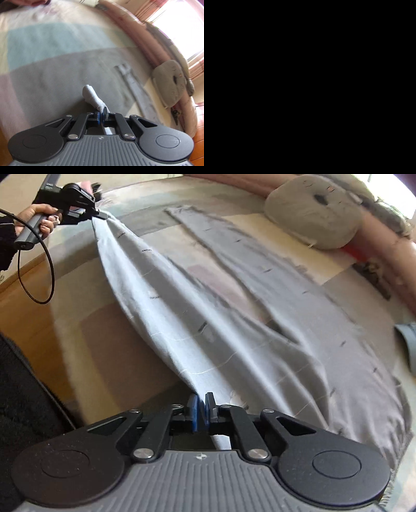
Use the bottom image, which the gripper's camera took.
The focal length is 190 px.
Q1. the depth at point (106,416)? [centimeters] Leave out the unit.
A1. 19.2

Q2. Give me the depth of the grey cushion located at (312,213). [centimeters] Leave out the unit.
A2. 39.5

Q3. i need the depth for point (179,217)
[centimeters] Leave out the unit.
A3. 43.4

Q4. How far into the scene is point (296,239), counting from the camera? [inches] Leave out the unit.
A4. 17.5

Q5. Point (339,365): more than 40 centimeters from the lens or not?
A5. no

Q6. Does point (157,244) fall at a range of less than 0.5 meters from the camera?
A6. yes

